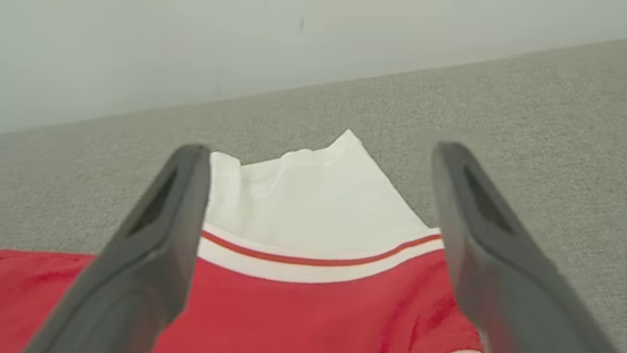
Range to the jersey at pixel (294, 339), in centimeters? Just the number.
26.4
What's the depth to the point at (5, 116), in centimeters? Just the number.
70.6
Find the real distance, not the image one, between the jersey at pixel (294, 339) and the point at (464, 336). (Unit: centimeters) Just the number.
7.5
